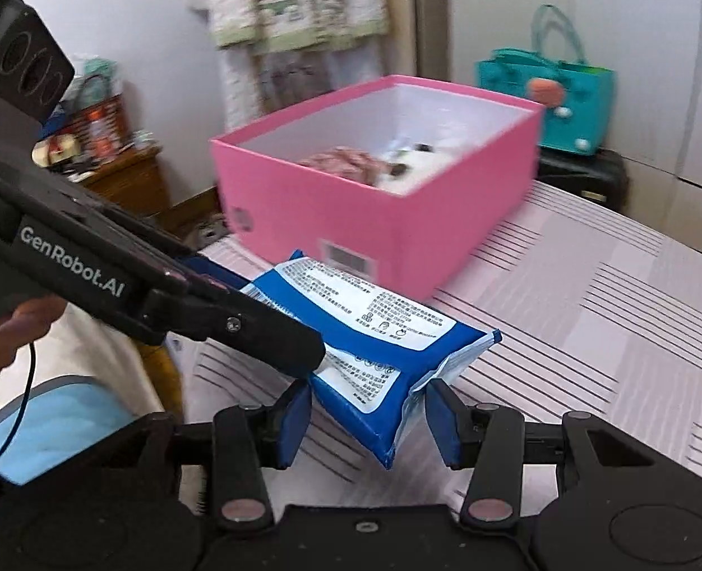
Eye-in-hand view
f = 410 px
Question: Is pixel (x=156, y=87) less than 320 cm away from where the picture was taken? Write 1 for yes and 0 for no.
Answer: 1

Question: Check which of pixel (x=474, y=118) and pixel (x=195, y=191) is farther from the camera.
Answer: Pixel (x=195, y=191).

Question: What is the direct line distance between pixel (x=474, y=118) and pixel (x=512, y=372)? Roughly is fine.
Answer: 32 cm.

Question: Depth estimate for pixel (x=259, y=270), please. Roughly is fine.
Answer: 37 cm.

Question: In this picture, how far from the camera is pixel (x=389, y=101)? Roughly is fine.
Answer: 51 cm.

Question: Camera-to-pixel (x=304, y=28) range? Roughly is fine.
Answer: 103 cm.

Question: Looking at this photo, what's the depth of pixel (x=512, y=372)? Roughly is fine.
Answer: 27 cm.

